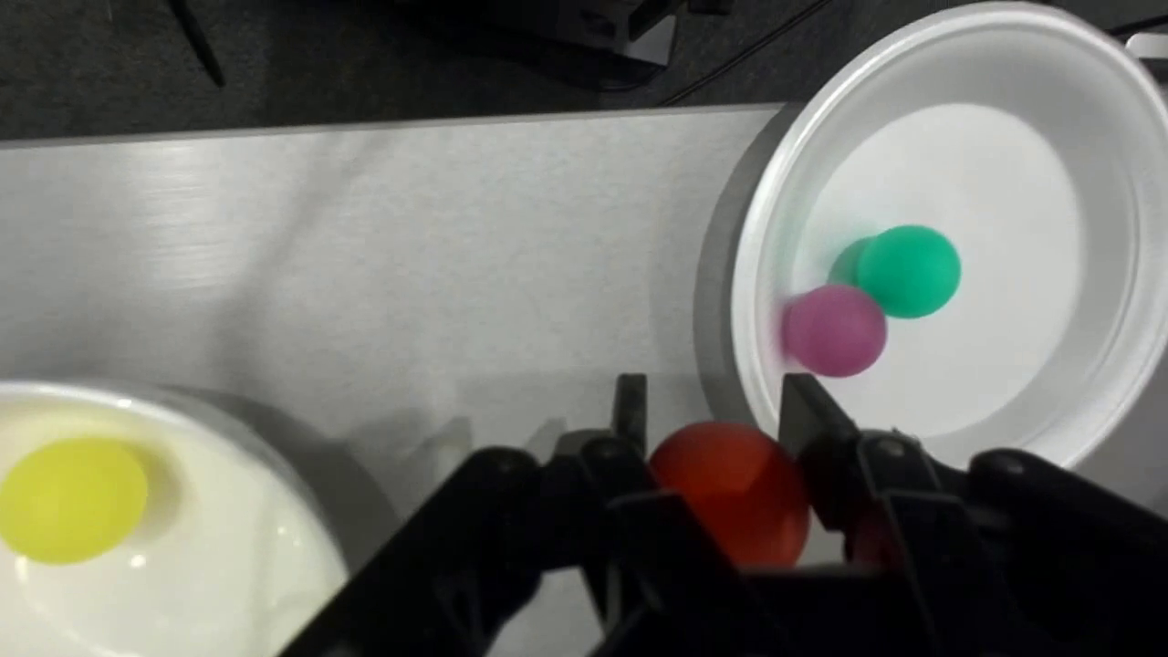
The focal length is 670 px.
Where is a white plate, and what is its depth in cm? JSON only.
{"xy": [994, 202], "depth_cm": 31.0}
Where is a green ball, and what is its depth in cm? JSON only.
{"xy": [910, 272], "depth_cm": 27.5}
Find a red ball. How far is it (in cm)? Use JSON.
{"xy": [739, 496], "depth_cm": 14.9}
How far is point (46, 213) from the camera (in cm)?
23.3
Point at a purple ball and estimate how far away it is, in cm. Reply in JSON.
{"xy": [835, 330], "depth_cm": 26.9}
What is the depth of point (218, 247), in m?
0.248
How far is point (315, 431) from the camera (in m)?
0.269
